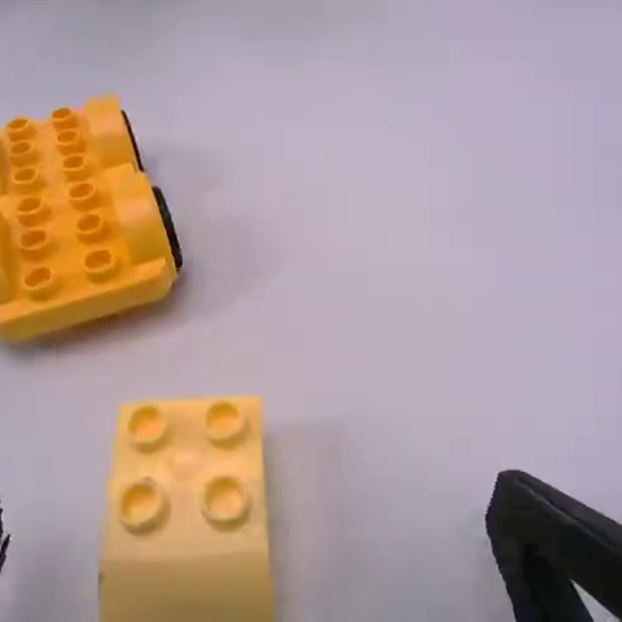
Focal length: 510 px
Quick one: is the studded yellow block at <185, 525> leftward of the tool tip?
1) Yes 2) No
1)
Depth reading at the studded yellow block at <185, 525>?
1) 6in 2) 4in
2)
